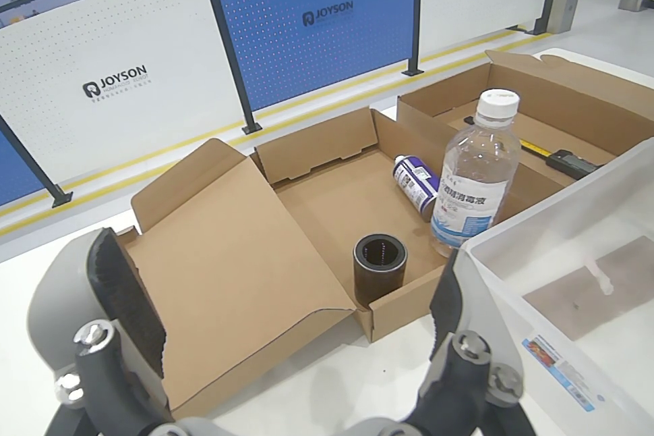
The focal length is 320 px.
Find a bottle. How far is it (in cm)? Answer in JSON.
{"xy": [474, 174], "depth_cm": 28.8}
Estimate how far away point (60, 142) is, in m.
2.118
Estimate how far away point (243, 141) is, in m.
2.352
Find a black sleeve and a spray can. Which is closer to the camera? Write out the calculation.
Black sleeve: at (379, 266), depth ≈ 29.8 cm
Spray can: at (414, 182), depth ≈ 41.9 cm
Compare the depths: 29.8 < 41.9
Answer: black sleeve
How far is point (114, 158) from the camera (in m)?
2.315
